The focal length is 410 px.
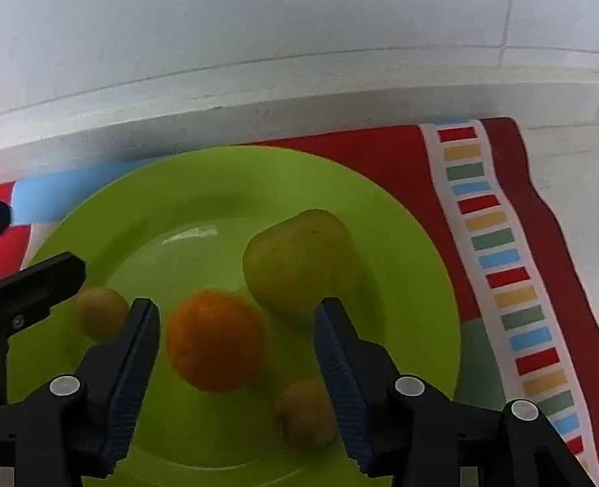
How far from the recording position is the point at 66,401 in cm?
6.8

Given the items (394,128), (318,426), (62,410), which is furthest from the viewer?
(394,128)

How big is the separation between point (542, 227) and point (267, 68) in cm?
19.5

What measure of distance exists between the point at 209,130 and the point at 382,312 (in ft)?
0.498

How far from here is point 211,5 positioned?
196mm

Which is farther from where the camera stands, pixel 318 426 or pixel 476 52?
pixel 476 52

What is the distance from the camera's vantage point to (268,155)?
0.236 metres

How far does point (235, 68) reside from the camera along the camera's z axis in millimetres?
230

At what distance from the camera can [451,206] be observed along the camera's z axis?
230mm

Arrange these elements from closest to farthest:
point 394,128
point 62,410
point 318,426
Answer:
1. point 62,410
2. point 318,426
3. point 394,128

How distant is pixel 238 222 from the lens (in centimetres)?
22.4

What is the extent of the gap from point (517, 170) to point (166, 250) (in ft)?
0.730

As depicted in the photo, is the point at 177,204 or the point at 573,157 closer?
the point at 177,204

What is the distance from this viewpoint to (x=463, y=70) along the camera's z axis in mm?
242

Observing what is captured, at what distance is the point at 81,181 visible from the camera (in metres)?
0.244

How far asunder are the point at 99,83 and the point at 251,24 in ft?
0.339

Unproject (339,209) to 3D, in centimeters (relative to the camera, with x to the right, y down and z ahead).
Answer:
(2.1, -1.8, 21.6)

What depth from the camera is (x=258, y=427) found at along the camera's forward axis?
0.160 m

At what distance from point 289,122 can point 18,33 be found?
18.3 cm

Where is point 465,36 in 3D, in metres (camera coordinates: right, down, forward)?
(0.115, -0.131, 0.229)

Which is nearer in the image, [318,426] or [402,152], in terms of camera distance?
[318,426]

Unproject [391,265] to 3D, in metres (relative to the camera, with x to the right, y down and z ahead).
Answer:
(0.045, 0.011, 0.194)

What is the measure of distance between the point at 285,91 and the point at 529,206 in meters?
0.168
